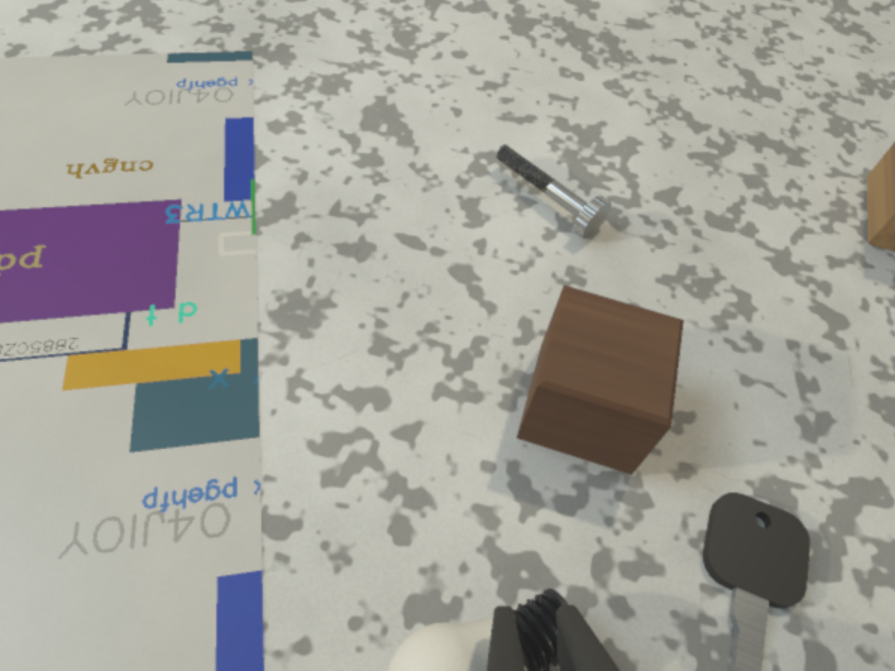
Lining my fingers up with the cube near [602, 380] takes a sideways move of 2 cm to the right.
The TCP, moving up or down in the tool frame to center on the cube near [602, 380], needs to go 5 cm up.
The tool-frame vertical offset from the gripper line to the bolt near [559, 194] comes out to 10 cm up.
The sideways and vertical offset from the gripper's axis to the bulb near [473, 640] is 1 cm to the left and 0 cm down.
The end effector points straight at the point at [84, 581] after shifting 10 cm to the left and 0 cm up.
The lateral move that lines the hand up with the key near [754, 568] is 6 cm to the right.
